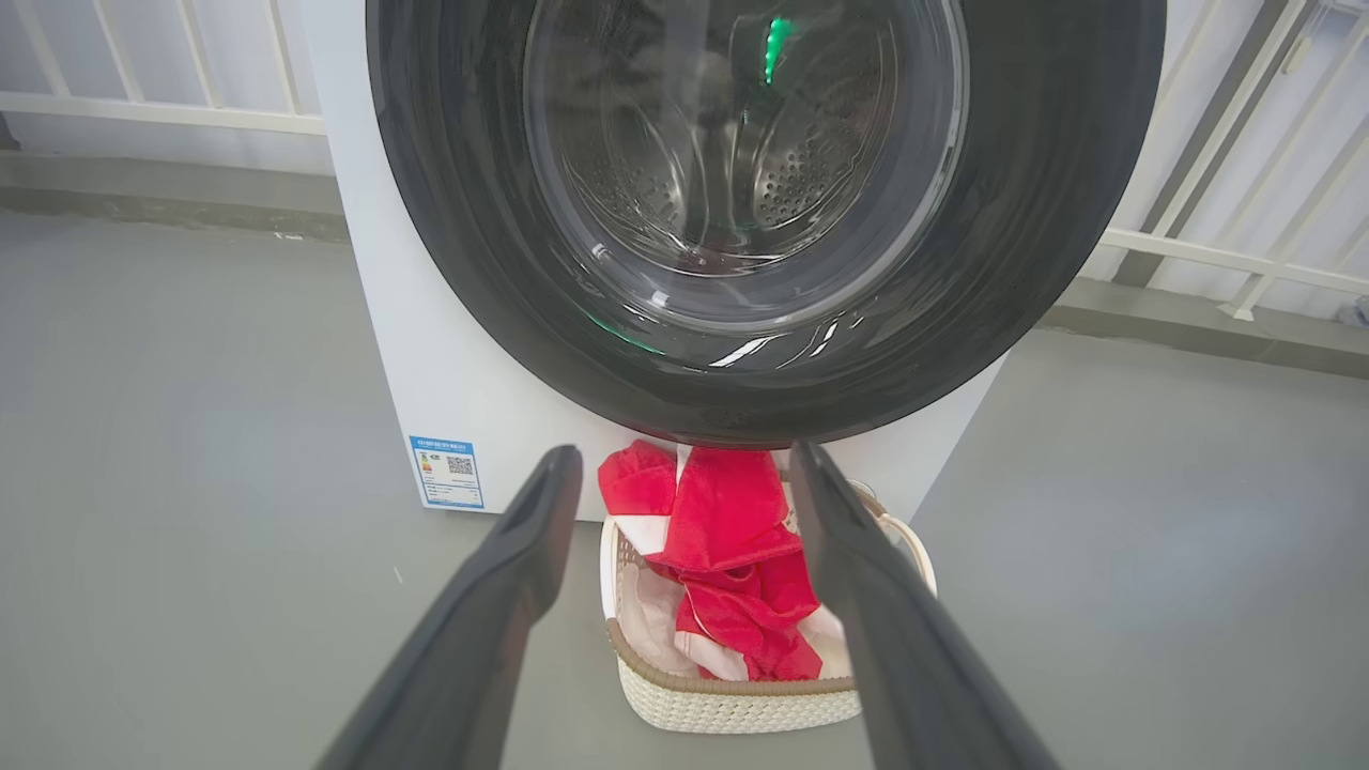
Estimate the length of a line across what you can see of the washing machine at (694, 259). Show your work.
Actual size ~ 56.9 cm
Edge pixels: (356, 259), (1085, 259)
Size in the image = 1085 - 356 = 729 px
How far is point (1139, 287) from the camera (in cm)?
157.8
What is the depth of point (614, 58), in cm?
38.6
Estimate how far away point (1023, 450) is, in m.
0.94
